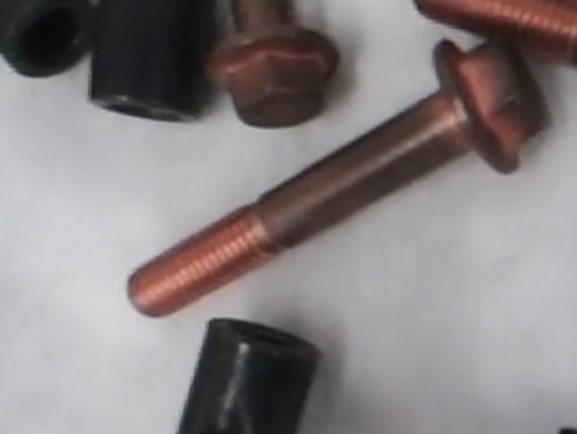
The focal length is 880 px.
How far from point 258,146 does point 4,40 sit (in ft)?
0.161

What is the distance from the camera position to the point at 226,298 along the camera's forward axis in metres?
0.161

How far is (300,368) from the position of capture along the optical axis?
0.461ft

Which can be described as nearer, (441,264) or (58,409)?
(441,264)

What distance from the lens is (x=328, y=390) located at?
0.150 metres

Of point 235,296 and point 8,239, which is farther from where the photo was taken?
point 8,239

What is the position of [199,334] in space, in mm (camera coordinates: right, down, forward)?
(-16, 21, 162)

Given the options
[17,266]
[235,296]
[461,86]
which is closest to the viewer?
[461,86]

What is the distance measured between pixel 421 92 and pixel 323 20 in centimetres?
2.3

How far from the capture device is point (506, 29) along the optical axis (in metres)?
0.133

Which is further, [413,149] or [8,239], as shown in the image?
[8,239]

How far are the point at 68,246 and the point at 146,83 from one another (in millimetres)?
40

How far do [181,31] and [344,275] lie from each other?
0.049 meters

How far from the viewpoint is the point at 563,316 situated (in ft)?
0.441

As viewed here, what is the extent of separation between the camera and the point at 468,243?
142mm

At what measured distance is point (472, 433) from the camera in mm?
139

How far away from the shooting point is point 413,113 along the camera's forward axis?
135 mm

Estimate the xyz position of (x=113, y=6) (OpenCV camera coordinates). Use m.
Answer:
(-0.029, -0.035, 0.156)

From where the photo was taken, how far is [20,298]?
0.180m

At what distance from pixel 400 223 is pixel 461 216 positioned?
0.011m

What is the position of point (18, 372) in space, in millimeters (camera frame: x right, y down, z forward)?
(-52, 30, 179)

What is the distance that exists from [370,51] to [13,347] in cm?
9.0

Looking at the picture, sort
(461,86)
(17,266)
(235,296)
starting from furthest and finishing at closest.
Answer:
(17,266)
(235,296)
(461,86)
